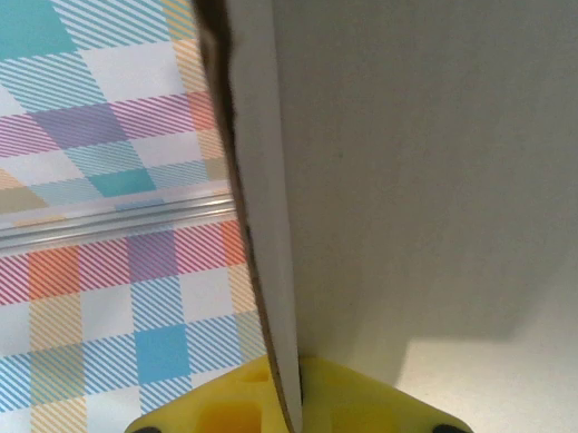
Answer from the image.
[INFO] sensor-to-point (207, 246) distance: 0.818 metres
[INFO] measured depth of point (32, 148): 0.554 metres
[INFO] point (141, 42) vs point (114, 279) nearer: point (141, 42)
[INFO] Distance (point (77, 304), point (114, 279)): 0.073 metres
[INFO] point (228, 337) / point (180, 72) distance: 0.473 metres
[INFO] point (228, 337) range from camera: 0.768 metres
[INFO] point (207, 246) → point (32, 148) length: 0.348 metres
[INFO] point (77, 304) depth value: 0.768 metres
